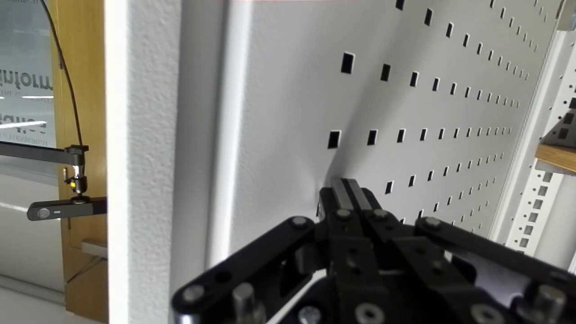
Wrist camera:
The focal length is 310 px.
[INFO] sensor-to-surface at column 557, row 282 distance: 9.1 centimeters.
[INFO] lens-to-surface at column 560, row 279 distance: 9.2 centimeters.
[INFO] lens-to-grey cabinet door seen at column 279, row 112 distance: 13.6 centimeters.
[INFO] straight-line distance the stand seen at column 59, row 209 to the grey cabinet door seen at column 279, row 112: 67.4 centimeters.
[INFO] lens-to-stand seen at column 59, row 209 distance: 62.3 centimeters.
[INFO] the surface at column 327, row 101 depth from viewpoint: 15.6 centimeters.
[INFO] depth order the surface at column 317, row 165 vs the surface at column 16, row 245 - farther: The surface at column 16, row 245.
